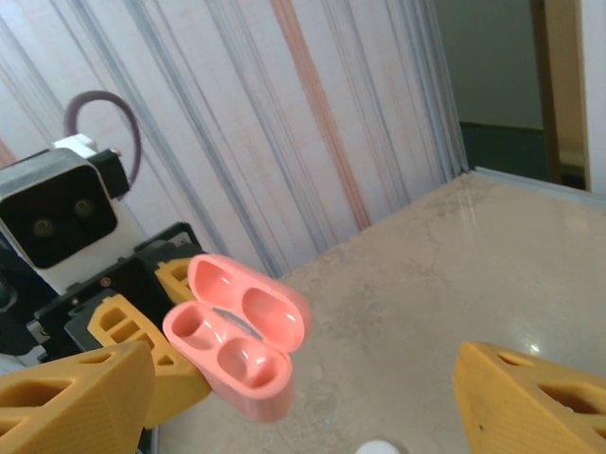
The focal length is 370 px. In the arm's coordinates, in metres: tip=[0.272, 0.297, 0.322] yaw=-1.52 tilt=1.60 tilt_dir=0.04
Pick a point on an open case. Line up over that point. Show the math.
Open case: at (235, 348)
Spot straight below the gripper: below the picture
Gap right in the picture ≈ -0.035 m
Gap up in the picture ≈ 0.037 m
Picture right, in the arm's axes = (cos(yaw), sin(yaw)) = (cos(-1.52), sin(-1.52)) = (0.051, -0.999)
Picture up, in the arm's axes = (-sin(yaw), cos(yaw)) = (0.999, 0.051)
Move = gap right × picture right + gap up × picture up = -0.035 × (0.051, -0.999) + 0.037 × (0.999, 0.051) = (0.035, 0.037) m
Target = tip + move = (0.272, 0.297) + (0.035, 0.037) = (0.307, 0.334) m
Distance to move = √(0.035² + 0.037²) = 0.051 m
Lined up to begin with (within 0.02 m)? 0.051 ≥ 0.02, so no
